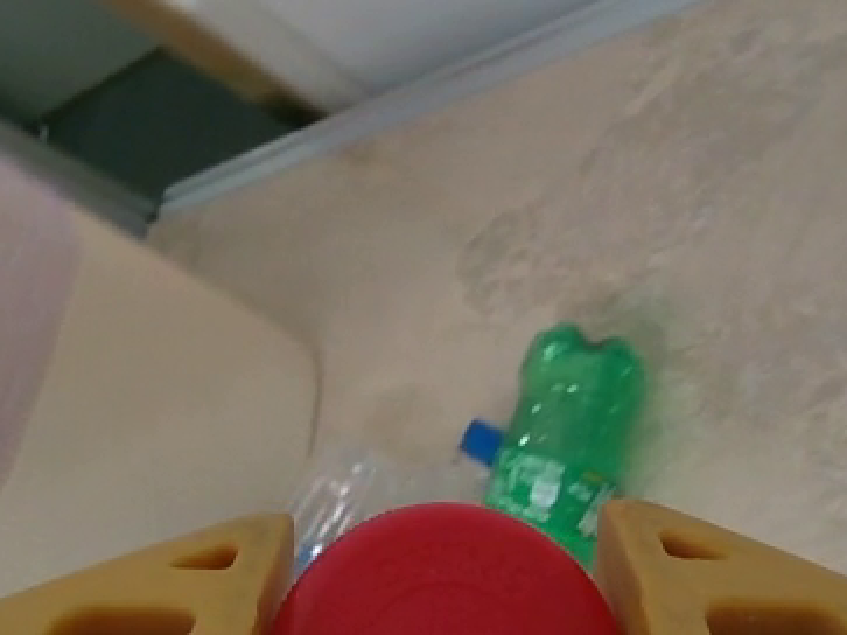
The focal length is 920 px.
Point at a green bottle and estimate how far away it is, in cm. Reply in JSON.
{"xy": [558, 463], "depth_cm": 42.6}
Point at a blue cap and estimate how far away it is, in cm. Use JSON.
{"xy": [481, 440], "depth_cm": 48.1}
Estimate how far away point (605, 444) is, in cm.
43.8
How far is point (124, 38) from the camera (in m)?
3.35
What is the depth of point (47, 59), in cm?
348.1
